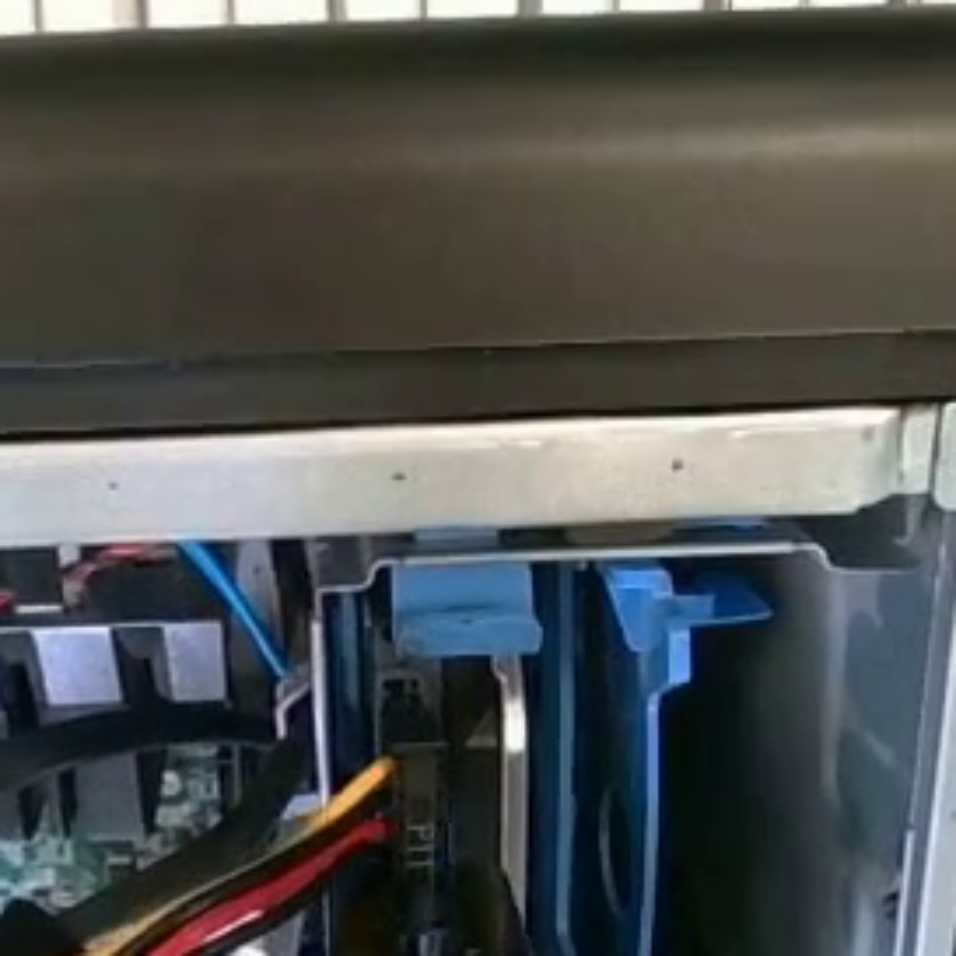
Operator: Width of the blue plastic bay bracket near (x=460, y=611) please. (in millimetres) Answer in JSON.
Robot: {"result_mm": 10}
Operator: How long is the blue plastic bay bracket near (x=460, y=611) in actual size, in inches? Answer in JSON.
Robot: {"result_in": 0.6}
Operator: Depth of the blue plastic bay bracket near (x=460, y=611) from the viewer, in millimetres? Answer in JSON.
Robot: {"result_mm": 156}
